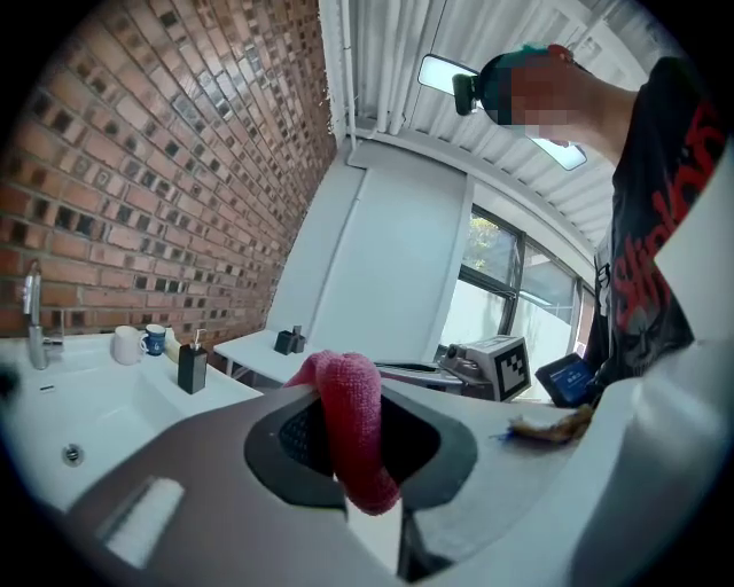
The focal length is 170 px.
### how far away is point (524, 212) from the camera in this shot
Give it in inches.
~56.8 in.

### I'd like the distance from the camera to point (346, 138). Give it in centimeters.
~143.0 cm.

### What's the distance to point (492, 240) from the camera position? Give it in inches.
~69.1 in.

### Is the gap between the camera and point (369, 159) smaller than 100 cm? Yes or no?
No.

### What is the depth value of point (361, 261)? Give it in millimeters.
~1355 mm.

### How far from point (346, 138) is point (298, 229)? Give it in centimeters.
~112.9 cm.

